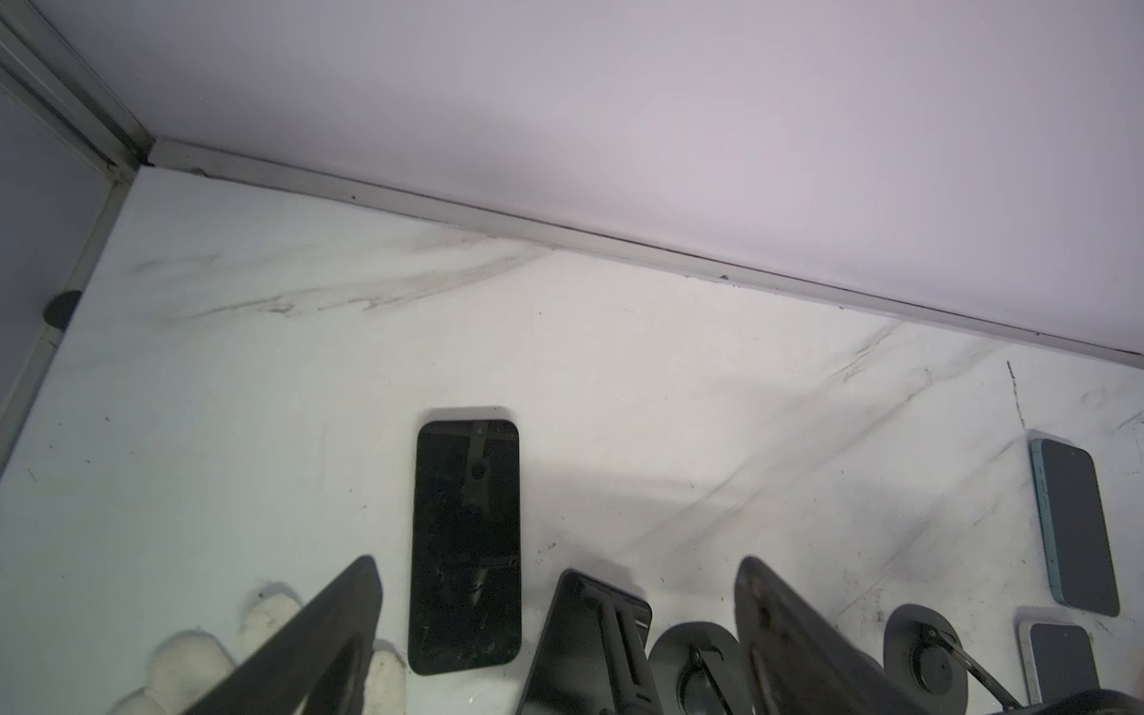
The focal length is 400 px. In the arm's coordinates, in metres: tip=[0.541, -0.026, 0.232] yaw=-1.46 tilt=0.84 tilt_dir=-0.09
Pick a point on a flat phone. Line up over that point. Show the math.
Flat phone: pixel (465, 547)
Going straight down, the gripper lands at: (501, 534)
Offset right in the picture ≈ -0.024 m
Offset up in the picture ≈ -0.007 m
Picture right, in the arm's axes = (cos(yaw), sin(yaw)) = (cos(-1.46), sin(-1.46)) = (0.111, -0.994)
Picture up, in the arm's axes = (-sin(yaw), cos(yaw)) = (0.994, 0.111)
Move = offset right × picture right + offset up × picture up = -0.024 × (0.111, -0.994) + (-0.007) × (0.994, 0.111) = (-0.010, 0.023) m
Goal = tip + move = (0.541, -0.026) + (-0.010, 0.023) = (0.531, -0.003) m
Distance to move = √((-0.010)² + 0.023²) = 0.025 m
Already lined up (within 0.02 m)? 0.025 ≥ 0.02, so no
